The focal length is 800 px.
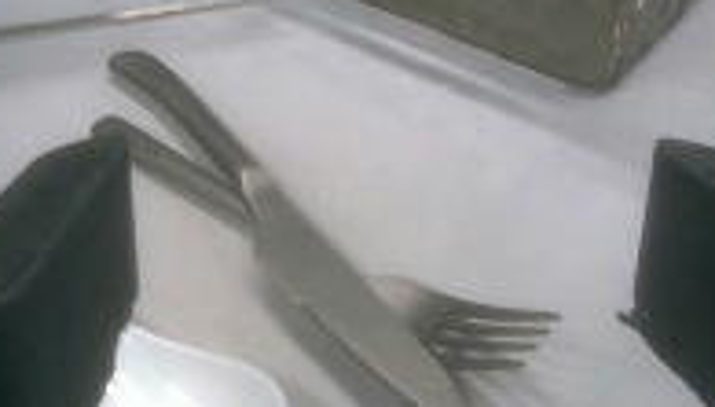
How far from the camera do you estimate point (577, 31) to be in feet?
0.874

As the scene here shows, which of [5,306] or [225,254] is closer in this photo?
[5,306]

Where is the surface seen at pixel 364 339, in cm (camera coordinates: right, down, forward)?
(0.2, 3.5, 21.2)

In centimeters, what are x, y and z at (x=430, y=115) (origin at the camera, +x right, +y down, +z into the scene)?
(2.6, -3.2, 28.4)

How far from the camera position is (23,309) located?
0.066 metres

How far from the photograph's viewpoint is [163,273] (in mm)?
247

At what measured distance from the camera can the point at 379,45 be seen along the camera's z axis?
0.314 metres

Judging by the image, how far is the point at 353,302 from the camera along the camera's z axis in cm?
22.2

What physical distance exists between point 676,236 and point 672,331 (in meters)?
0.012

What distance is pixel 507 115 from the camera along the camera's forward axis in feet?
0.917

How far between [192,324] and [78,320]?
0.157 meters

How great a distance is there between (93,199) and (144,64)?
249mm

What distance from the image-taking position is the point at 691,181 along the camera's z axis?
0.091m

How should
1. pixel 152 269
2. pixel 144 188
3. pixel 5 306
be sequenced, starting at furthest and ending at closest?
1. pixel 144 188
2. pixel 152 269
3. pixel 5 306

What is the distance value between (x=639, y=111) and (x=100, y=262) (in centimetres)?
22.8

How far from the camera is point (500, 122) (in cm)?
27.7

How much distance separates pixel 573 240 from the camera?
239 millimetres

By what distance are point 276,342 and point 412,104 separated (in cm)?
10.6

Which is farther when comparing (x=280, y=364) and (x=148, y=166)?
(x=148, y=166)

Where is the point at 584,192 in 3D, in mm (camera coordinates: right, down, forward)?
(70, -4, 251)

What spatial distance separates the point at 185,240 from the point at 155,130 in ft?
0.194

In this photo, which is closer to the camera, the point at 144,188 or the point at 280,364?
the point at 280,364

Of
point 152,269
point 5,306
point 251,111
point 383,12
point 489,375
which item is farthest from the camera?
point 383,12
